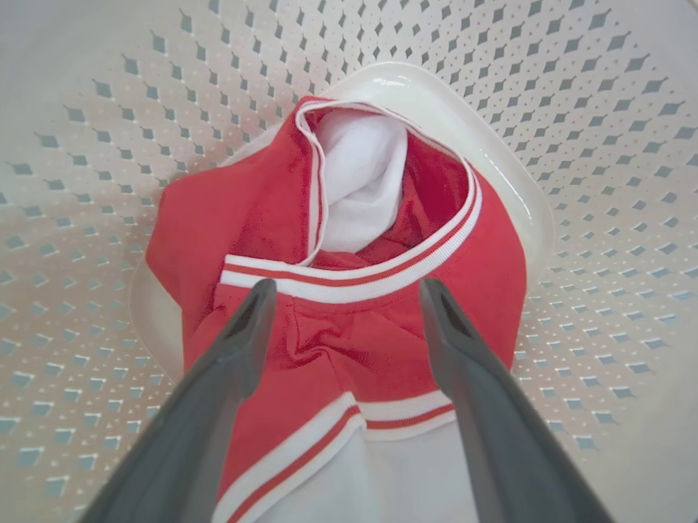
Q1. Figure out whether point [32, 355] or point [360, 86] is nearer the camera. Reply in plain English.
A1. The closer one is point [32, 355].

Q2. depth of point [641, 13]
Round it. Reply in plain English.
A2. The camera is 14 centimeters from point [641, 13].

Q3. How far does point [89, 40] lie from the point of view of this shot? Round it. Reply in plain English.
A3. About 11 centimeters.

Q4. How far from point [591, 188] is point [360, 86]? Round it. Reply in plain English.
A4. Estimated: 15 centimeters.

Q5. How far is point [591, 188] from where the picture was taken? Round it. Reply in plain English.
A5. Roughly 19 centimeters from the viewpoint.

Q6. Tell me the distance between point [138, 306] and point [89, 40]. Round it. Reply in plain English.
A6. Close to 14 centimeters.

